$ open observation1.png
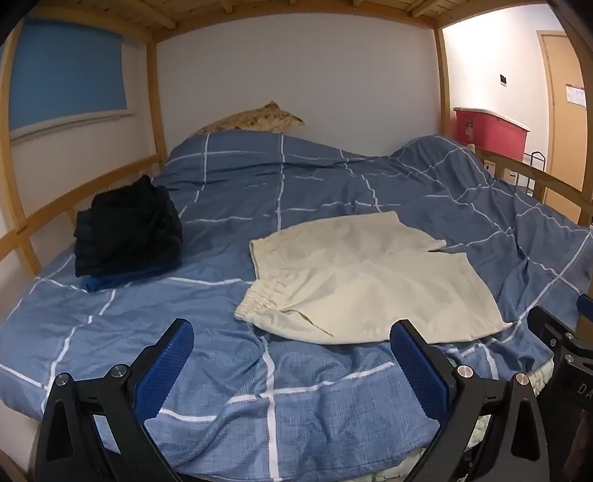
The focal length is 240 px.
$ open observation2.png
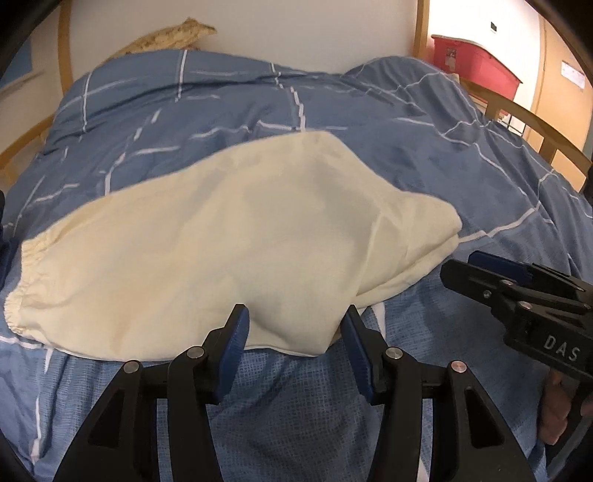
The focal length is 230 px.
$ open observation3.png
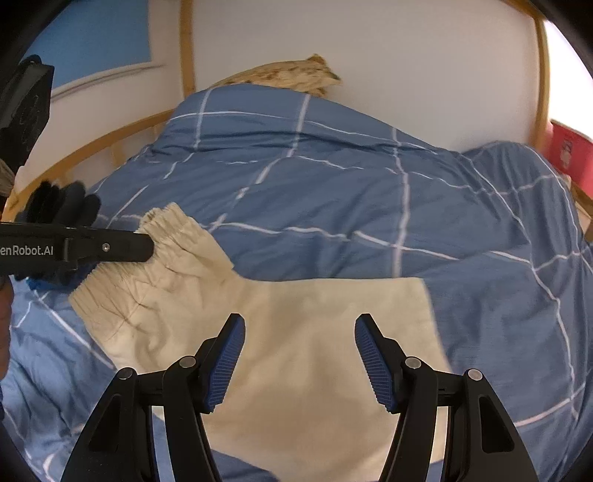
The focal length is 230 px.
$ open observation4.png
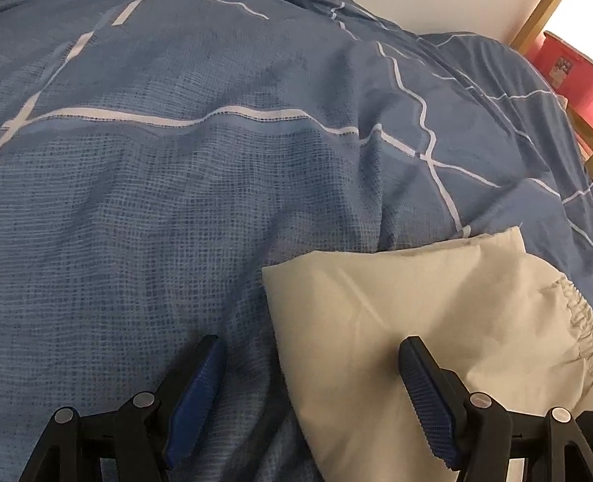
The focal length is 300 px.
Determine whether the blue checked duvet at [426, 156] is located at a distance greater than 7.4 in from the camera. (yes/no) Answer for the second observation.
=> yes
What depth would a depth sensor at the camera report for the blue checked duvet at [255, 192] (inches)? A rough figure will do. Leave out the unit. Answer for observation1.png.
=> 31
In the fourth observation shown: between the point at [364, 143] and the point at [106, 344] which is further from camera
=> point at [364, 143]
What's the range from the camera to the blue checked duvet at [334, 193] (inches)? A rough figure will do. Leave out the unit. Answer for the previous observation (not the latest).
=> 17
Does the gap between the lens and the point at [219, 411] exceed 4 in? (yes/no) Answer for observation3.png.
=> yes
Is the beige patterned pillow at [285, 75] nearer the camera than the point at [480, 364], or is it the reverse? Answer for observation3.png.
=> point at [480, 364]
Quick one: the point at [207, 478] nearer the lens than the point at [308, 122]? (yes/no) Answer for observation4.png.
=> yes
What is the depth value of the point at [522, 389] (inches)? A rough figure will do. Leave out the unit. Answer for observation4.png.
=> 4
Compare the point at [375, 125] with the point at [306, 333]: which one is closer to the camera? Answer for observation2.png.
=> point at [306, 333]
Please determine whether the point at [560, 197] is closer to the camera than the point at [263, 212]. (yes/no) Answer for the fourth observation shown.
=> no
